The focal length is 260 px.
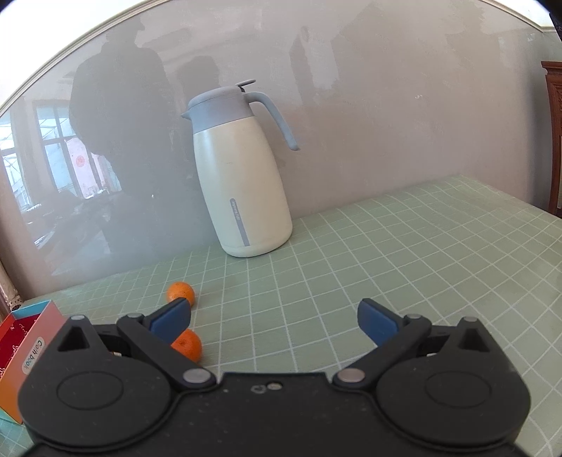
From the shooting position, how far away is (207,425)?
0.041m

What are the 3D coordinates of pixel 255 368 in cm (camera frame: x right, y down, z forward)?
(-1.9, 12.2, 22.3)

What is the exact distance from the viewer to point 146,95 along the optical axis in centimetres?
41.3

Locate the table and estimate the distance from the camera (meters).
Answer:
(404, 264), 0.301 meters

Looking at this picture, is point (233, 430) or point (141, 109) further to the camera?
point (141, 109)

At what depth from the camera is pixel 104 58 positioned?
362 mm

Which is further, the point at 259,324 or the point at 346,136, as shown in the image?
the point at 346,136

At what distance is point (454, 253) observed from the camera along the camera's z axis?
0.285 meters

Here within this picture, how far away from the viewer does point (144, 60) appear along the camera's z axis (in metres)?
0.383

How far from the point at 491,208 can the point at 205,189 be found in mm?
498

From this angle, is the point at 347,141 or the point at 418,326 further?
the point at 347,141

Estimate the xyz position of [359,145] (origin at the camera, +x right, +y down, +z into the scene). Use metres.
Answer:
(0.172, -0.190, 0.491)

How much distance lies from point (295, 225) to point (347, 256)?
0.511ft

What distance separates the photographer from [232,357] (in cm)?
24.3

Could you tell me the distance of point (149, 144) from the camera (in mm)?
453

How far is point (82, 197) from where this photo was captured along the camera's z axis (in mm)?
471

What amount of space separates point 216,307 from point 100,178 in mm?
397

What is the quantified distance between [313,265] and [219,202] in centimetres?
16.8
